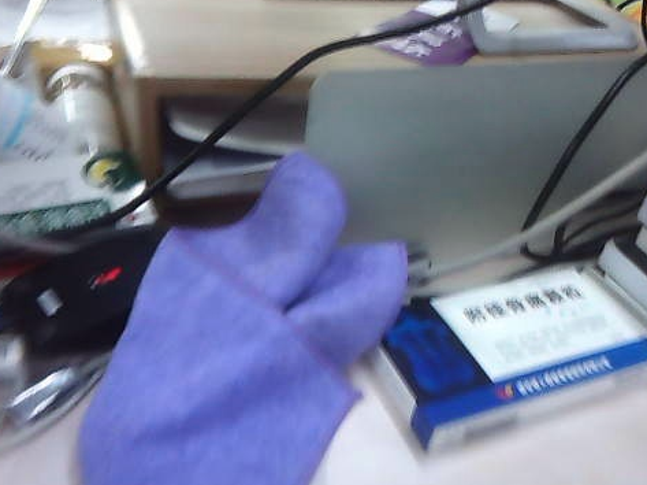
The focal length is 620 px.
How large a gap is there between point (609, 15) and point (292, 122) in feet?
1.225

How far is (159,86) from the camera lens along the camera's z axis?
390 mm

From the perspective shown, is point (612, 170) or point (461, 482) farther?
point (612, 170)

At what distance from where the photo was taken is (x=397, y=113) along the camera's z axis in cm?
37.8

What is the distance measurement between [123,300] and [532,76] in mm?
288

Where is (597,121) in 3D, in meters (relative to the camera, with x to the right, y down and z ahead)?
(0.189, -0.084, 0.431)

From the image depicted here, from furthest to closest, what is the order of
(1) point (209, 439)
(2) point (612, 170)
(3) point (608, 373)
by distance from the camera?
(2) point (612, 170)
(3) point (608, 373)
(1) point (209, 439)

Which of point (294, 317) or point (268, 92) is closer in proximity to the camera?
point (294, 317)

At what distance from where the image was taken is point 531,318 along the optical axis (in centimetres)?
41.9

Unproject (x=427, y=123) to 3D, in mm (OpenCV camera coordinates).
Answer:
(65, -74, 392)

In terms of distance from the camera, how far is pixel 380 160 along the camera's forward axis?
39.5 cm

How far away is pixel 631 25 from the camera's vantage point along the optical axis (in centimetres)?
59.8

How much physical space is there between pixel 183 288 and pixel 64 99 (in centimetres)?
21.6

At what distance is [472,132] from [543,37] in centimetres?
17.7

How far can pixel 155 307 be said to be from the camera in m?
0.348

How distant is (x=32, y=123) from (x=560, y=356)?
37.1 centimetres

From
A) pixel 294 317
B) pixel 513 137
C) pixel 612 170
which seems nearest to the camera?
pixel 294 317

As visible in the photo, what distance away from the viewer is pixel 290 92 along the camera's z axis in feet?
1.377

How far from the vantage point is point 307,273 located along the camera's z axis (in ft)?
1.168

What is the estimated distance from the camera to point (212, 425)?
1.052 ft

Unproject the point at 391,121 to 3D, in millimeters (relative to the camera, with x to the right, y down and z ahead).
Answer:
(42, -73, 380)

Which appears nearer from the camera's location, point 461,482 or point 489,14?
point 461,482

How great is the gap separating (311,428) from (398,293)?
0.092 meters
